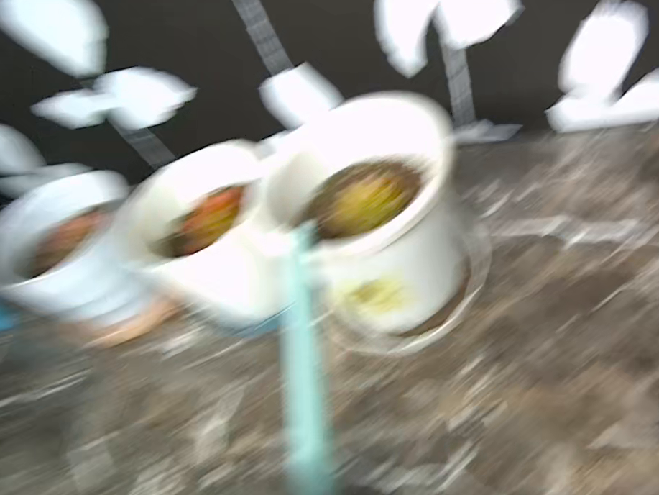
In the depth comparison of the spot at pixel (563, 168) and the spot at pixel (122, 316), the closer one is the spot at pixel (563, 168).
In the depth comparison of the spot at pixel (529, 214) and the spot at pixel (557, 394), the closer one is the spot at pixel (557, 394).
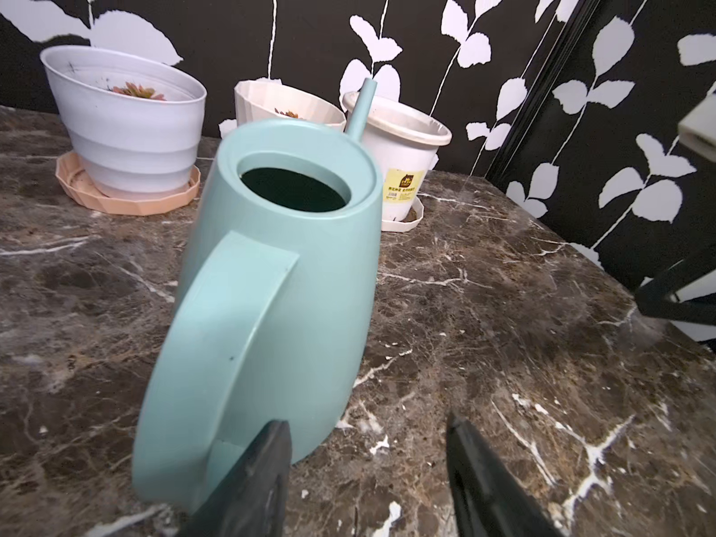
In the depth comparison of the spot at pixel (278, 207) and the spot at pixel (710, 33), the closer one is the spot at pixel (278, 207).
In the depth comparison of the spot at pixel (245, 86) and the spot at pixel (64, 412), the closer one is the spot at pixel (64, 412).
